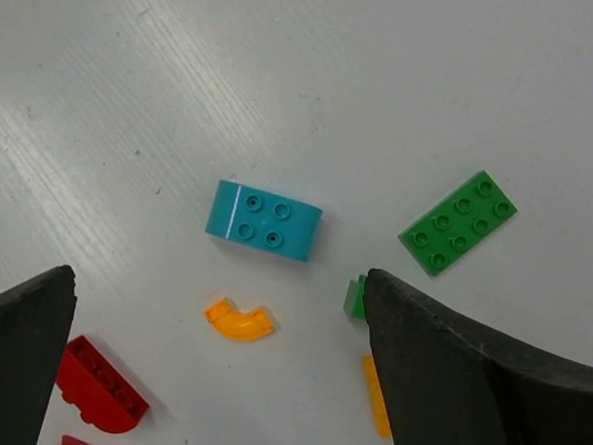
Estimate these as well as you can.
Question: Which side border of the image, right or left, has more space between it and the red rounded brick at 102,385?
Answer: right

Question: Which of the gripper's sides, right or left, faces the red rounded brick at 102,385 from the wrist camera's view?
Answer: left

Question: To push the green plate at 458,223 off the nearer of the photo's left and right edges, which side of it do I poke, left or right?
Answer: left

